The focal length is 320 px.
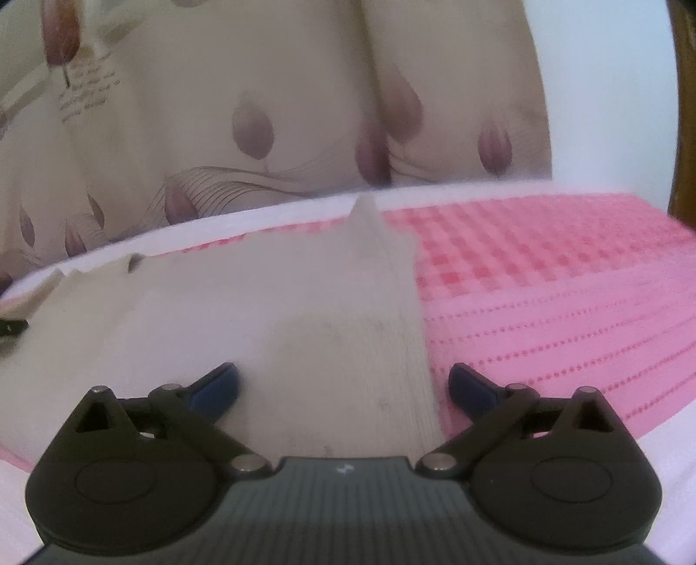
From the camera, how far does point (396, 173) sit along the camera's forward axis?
0.388m

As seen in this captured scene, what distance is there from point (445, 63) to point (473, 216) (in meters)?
0.190

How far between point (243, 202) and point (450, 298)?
0.321 m

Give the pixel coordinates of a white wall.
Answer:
(605, 87)

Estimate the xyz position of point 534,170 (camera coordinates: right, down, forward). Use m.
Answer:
(0.276, -0.184, 0.404)

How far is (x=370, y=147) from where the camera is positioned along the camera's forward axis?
1.252 feet

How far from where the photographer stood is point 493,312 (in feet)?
0.638

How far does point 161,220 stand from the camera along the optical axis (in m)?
0.412

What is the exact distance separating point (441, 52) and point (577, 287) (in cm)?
29.3

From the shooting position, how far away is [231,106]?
0.336 metres

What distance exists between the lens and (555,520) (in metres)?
0.036

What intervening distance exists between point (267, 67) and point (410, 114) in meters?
0.181

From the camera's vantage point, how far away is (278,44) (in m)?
0.295

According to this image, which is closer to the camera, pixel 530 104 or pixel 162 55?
pixel 162 55

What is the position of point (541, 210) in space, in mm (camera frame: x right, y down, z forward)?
(212, -92, 307)

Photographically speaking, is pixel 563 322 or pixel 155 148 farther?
pixel 155 148

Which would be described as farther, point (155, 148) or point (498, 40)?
point (155, 148)

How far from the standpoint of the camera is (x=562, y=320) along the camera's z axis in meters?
0.178
